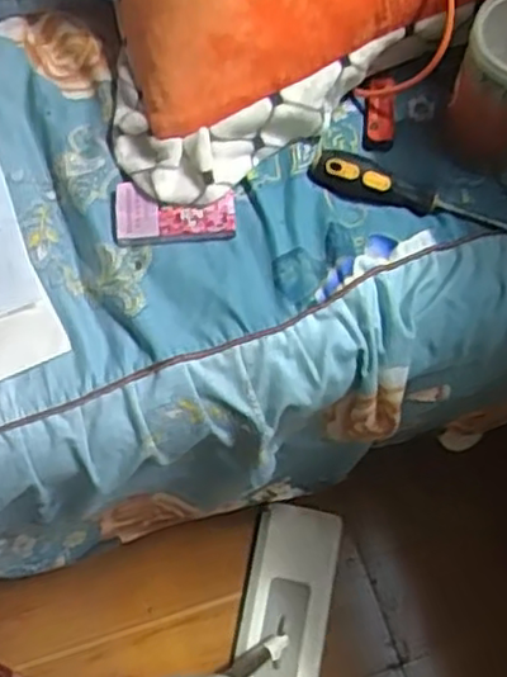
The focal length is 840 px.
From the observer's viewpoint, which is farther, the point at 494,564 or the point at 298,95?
the point at 494,564

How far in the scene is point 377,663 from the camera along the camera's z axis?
109.1 cm

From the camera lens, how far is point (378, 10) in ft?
2.313

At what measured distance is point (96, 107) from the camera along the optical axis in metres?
0.790

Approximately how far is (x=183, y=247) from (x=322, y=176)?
0.135 meters

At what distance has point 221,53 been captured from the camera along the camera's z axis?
27.56 inches

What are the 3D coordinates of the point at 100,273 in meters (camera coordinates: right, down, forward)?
(-0.130, -0.055, 0.710)

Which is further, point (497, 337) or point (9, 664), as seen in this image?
point (9, 664)

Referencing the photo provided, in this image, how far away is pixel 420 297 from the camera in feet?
2.304

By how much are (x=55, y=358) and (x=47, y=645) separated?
562 millimetres

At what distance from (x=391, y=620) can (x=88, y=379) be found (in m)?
0.639

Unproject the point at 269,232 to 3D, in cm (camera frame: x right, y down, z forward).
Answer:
(1.3, -9.0, 72.6)

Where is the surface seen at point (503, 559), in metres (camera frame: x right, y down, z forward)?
(0.329, 0.292, 1.096)

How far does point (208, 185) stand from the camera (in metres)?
0.717

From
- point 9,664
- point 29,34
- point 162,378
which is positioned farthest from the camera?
point 9,664

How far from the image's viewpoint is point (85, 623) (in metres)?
1.081

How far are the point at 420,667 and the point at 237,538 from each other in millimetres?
295

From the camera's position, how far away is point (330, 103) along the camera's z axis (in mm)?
742

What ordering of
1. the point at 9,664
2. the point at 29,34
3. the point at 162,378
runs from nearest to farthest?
1. the point at 162,378
2. the point at 29,34
3. the point at 9,664

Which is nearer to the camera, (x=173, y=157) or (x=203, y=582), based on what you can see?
(x=173, y=157)

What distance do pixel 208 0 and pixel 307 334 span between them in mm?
283

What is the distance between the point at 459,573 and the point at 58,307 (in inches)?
26.87

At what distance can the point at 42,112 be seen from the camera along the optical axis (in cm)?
78.1
